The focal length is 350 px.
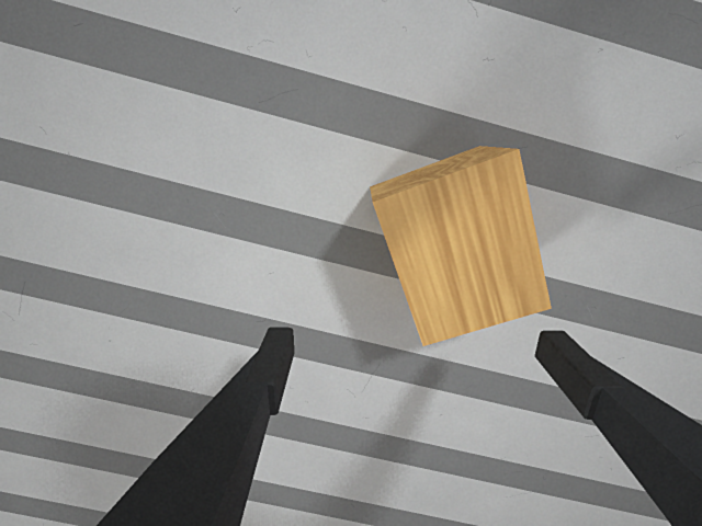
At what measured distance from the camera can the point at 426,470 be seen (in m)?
0.18

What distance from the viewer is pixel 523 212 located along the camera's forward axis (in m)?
0.10

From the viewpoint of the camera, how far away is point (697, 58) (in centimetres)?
11.3

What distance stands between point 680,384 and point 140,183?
24.2cm

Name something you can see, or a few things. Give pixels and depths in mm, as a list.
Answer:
- block [464, 242]: 102 mm

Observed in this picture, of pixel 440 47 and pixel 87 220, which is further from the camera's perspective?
pixel 87 220

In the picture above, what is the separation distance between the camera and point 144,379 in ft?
0.53

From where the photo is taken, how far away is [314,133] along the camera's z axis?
12.3cm

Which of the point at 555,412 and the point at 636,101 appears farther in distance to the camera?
the point at 555,412

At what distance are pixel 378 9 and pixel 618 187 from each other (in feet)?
0.34

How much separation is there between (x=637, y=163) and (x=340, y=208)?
10.7 cm

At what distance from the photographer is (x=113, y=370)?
16.1 centimetres

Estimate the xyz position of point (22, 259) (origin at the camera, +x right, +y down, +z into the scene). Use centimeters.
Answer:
(-13.5, -0.2, 14.3)

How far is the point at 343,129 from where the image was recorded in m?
0.12

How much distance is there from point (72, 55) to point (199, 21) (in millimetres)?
45

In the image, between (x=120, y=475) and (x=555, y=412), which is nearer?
(x=555, y=412)

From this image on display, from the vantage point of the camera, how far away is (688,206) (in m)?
0.13

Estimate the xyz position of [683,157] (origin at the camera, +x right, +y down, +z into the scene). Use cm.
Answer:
(11.7, -3.7, 12.3)
